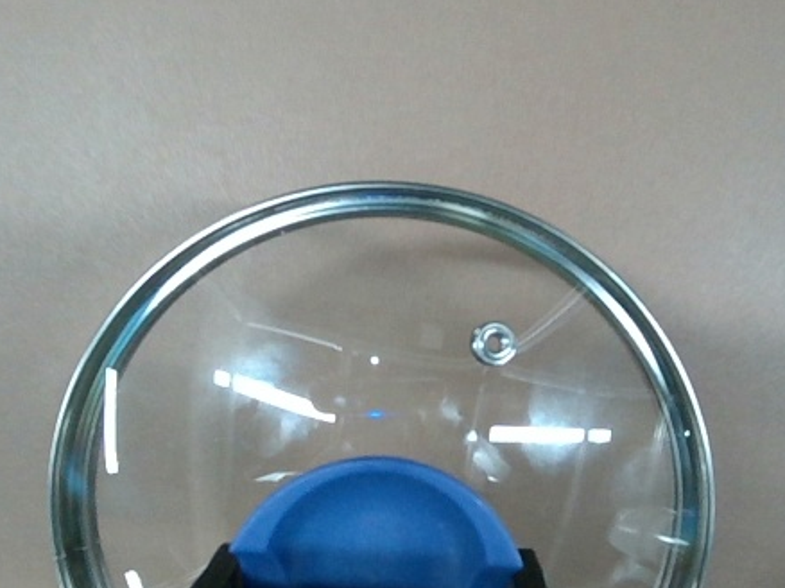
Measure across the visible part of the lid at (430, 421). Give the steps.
Actual size: about 17.2 cm
Edges: (62, 404), (705, 435)
Size in the image = sqrt((705 - 62)^2 + (435 - 404)^2) = 644 px
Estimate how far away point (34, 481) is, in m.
0.266
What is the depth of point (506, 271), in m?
0.255
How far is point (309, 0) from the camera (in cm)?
24.9
